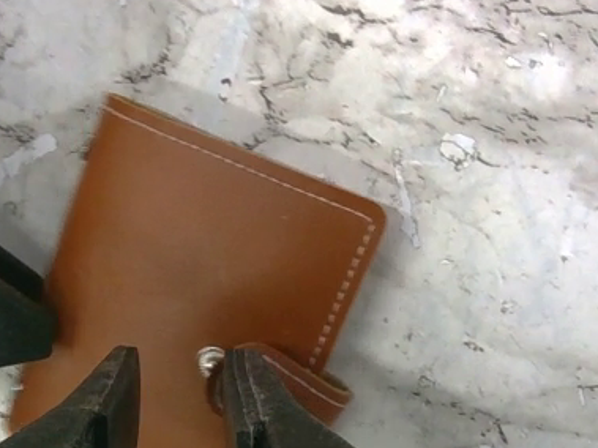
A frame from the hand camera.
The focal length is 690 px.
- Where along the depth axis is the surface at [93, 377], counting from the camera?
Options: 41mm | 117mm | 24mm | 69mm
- 117mm
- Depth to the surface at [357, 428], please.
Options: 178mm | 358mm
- 178mm
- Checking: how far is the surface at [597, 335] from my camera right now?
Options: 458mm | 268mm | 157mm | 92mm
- 157mm
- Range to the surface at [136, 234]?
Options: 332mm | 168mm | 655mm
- 168mm
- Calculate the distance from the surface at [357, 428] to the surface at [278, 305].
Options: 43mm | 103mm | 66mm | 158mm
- 43mm
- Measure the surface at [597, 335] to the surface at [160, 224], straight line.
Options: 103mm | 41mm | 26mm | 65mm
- 103mm
